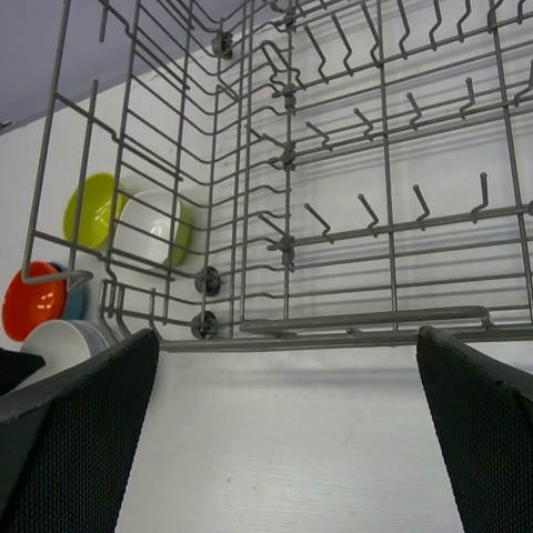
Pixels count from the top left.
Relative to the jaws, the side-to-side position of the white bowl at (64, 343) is 245mm left.
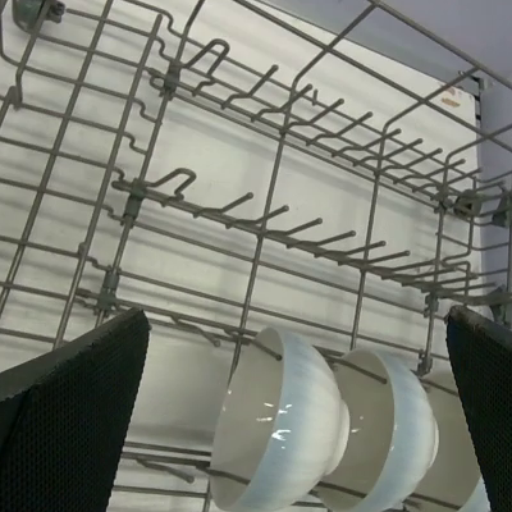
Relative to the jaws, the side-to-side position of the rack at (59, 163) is 181mm left.
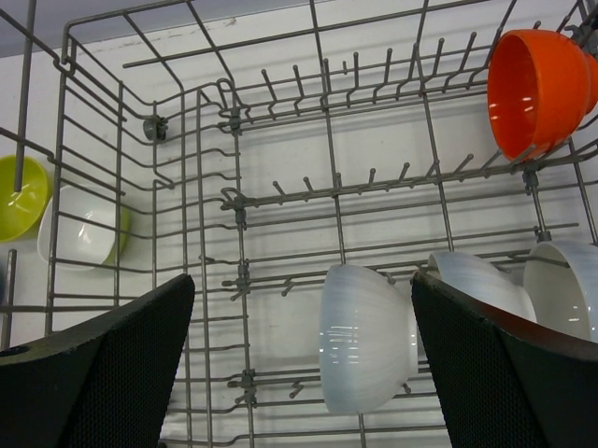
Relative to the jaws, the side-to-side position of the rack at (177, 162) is 162mm left.
